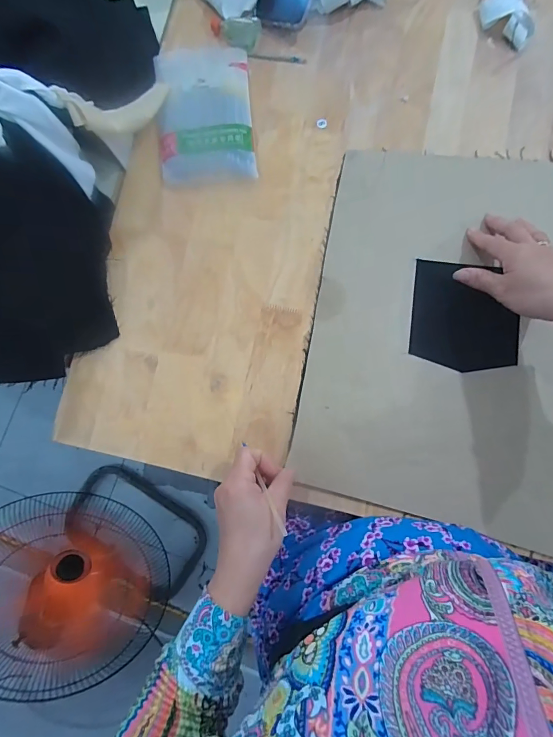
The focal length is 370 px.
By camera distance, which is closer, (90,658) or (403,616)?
(403,616)

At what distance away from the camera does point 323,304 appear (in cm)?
42.8

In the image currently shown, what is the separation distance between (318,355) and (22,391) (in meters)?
1.163

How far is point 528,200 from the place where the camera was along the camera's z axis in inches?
17.08

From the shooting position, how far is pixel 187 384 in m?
0.431

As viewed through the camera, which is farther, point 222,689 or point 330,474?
point 330,474

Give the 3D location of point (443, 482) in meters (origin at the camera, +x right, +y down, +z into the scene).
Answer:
(0.176, 0.121, 0.394)

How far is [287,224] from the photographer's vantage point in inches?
17.61

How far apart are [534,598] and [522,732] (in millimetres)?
70

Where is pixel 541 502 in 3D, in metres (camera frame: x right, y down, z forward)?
(0.277, 0.140, 0.390)

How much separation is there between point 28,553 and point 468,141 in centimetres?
131.0

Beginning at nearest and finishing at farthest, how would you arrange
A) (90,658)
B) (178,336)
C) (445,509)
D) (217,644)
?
1. (217,644)
2. (445,509)
3. (178,336)
4. (90,658)

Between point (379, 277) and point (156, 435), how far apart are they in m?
0.312

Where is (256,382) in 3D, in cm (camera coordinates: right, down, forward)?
(-2.2, 1.6, 42.5)

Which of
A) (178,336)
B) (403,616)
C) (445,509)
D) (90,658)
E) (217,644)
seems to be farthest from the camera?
(90,658)

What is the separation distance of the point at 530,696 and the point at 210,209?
48.7 centimetres

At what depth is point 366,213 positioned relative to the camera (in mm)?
442

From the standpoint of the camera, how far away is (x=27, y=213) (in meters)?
0.418

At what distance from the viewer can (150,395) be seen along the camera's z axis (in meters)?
0.432

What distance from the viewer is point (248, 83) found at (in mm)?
463

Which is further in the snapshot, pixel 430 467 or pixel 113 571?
pixel 113 571

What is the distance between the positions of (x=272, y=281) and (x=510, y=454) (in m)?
0.323

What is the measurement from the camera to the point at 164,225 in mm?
452
